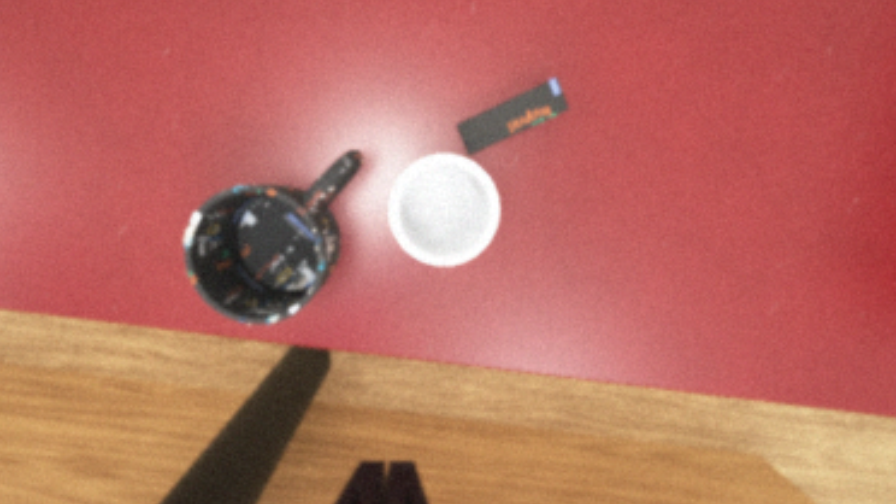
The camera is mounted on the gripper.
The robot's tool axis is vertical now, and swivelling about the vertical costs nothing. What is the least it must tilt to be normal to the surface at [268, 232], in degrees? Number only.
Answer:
0
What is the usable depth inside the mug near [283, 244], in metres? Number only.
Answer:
0.065
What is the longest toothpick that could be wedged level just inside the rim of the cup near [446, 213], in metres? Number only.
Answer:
0.051
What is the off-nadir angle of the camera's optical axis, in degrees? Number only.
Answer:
8
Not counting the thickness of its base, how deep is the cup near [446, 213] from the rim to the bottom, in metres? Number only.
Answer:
0.054
